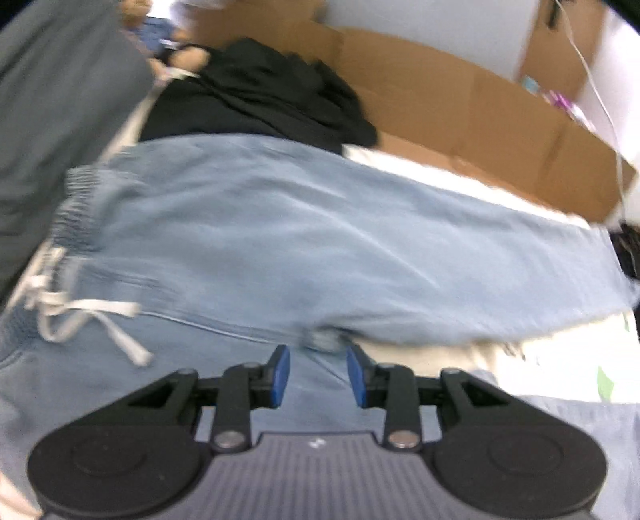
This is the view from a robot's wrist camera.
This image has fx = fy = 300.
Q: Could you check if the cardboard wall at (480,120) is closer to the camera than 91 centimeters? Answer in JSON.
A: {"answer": true}
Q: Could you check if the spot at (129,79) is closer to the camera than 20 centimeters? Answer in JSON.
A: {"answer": false}
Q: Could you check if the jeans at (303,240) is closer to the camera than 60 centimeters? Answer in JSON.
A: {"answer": true}
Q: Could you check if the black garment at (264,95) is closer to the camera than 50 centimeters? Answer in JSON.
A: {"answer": true}
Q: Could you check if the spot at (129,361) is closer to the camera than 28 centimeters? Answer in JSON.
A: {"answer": true}
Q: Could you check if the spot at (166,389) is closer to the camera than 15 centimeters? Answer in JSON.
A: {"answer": true}
